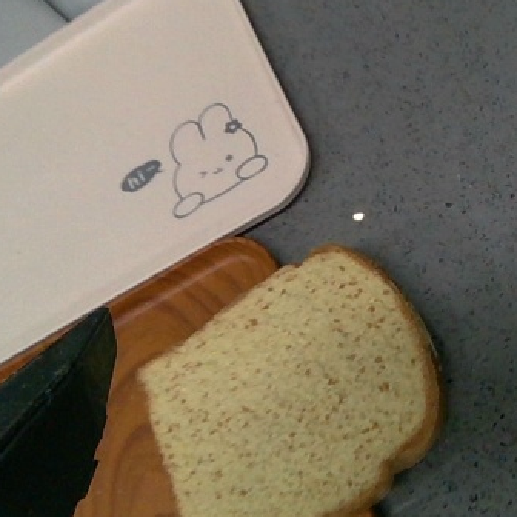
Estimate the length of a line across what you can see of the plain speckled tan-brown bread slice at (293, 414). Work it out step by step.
Actual span: about 10.7 cm
Edges: (234, 305), (349, 515)
Span in pixels = sqrt((349 - 234)^2 + (515 - 305)^2) = 239 px
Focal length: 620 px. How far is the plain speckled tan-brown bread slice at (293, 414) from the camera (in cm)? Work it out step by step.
Distance = focal length * actual span / span in pixels = 620 * 10.7 / 239 = 27.8 cm
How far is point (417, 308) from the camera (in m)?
0.297
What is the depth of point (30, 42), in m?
0.500
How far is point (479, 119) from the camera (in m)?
0.332
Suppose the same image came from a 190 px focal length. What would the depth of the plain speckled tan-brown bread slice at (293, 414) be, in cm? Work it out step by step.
Distance = focal length * actual span / span in pixels = 190 * 10.7 / 239 = 8.5 cm
